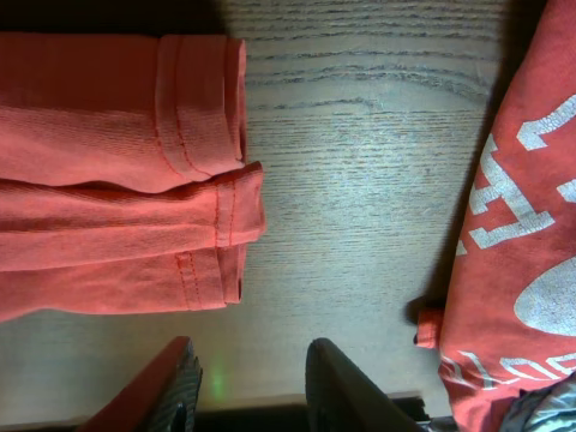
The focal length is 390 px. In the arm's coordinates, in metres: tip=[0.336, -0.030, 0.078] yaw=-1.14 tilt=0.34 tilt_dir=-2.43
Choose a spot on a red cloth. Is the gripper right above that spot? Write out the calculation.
Red cloth: pixel (65, 186)
Where the gripper would land: (234, 199)
Offset right in the image ≈ -0.059 m
Offset up in the image ≈ 0.006 m
Image right, in the arm's axes = (cos(yaw), sin(yaw)) = (cos(-1.14), sin(-1.14)) = (0.418, -0.909)
Image up, in the arm's axes = (-sin(yaw), cos(yaw)) = (0.909, 0.418)
Move = offset right · image right + offset up · image up = -0.059 · (0.418, -0.909) + 0.006 · (0.909, 0.418) = (-0.019, 0.056) m
New position = tip + move = (0.336, -0.030) + (-0.019, 0.056) = (0.317, 0.026) m
Distance to move = √((-0.019)² + 0.056²) = 0.059 m
Lined up (within 0.02 m)? 0.059 ≥ 0.02, so no
